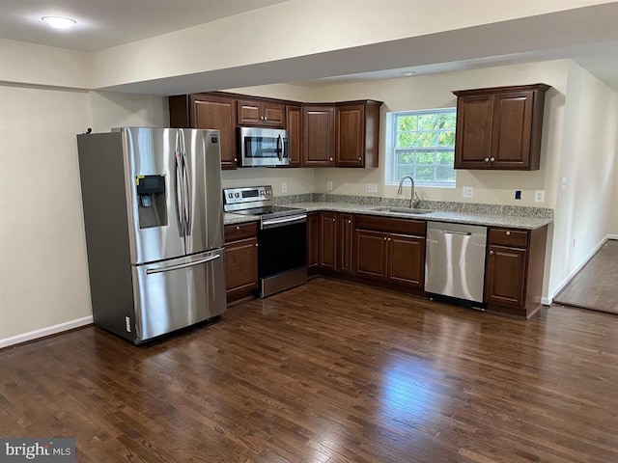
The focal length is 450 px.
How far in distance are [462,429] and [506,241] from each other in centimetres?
218

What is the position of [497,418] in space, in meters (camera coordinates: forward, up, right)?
(2.66, -1.12, 1.13)

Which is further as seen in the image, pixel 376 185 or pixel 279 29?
pixel 376 185

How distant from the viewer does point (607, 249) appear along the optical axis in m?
7.30

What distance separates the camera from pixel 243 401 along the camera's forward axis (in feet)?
9.37

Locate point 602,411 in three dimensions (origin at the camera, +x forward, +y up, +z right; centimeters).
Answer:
(274, -111, 180)

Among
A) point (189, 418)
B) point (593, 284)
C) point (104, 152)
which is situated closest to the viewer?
point (189, 418)

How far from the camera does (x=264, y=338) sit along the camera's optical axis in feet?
12.6

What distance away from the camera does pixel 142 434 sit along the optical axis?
8.27 feet

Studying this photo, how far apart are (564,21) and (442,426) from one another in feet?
7.17

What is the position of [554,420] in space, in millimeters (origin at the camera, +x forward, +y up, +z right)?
(2643, -1119, 1457)

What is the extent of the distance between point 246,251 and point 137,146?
1.63 m

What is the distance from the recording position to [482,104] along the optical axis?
4.50m

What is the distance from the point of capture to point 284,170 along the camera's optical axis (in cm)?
586

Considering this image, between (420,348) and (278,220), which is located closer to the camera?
(420,348)

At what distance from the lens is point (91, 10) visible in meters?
2.69

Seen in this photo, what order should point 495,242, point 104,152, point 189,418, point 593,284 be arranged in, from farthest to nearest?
point 593,284 > point 495,242 > point 104,152 > point 189,418

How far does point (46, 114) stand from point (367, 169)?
3.63 meters

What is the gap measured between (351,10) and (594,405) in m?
2.80

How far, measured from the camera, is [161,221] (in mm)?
3682

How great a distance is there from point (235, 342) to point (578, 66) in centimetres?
442

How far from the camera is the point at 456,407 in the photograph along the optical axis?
2781 millimetres

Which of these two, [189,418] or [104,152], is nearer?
[189,418]
